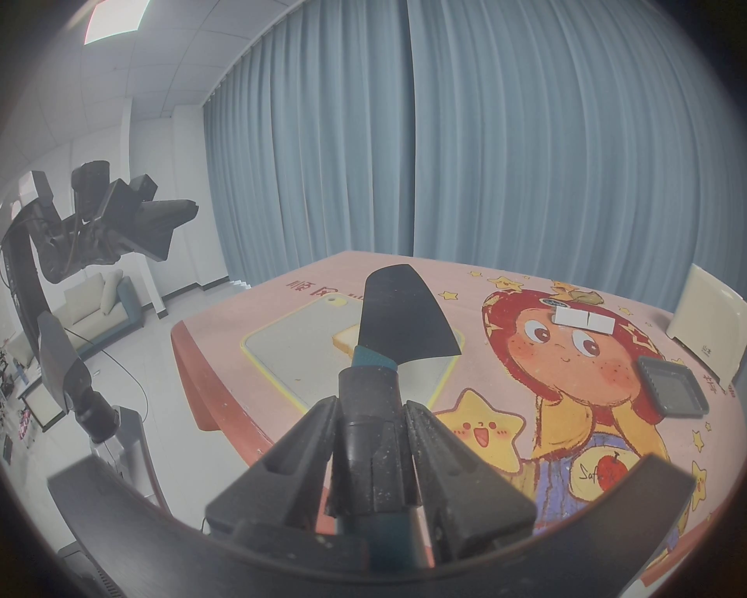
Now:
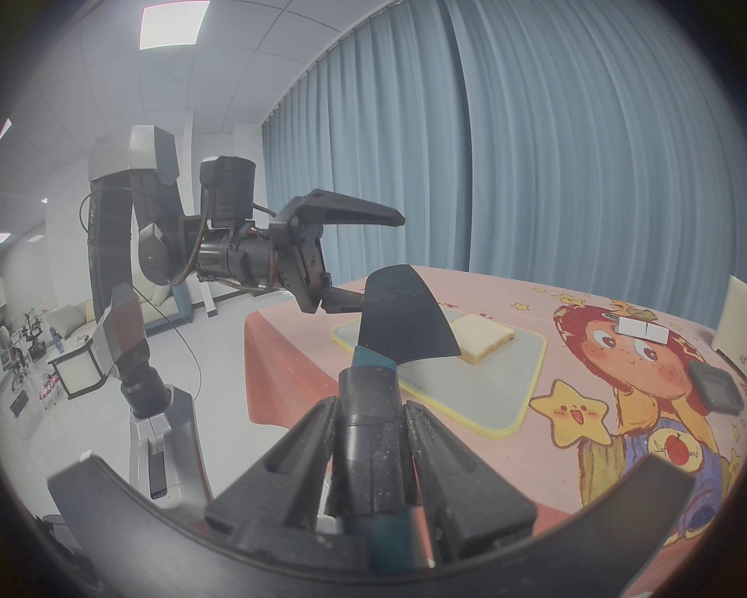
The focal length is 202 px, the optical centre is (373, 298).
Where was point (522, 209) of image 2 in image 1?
[466, 187]
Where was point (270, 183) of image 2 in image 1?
[212, 166]
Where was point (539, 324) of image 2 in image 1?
[464, 317]
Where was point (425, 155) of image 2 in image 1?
[368, 133]
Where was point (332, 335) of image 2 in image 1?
[241, 346]
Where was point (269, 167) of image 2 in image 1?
[211, 149]
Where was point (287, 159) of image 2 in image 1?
[228, 141]
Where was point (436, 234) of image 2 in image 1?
[380, 215]
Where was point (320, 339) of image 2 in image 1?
[230, 350]
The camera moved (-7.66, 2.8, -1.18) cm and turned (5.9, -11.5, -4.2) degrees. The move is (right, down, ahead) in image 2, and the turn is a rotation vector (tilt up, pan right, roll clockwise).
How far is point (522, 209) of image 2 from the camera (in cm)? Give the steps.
Same point in image 1: (466, 187)
Lens distortion: too large to triangulate
Estimated depth: about 79.5 cm
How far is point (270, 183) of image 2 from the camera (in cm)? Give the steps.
Same point in image 1: (212, 166)
Lens distortion: too large to triangulate
Estimated depth: about 263.2 cm
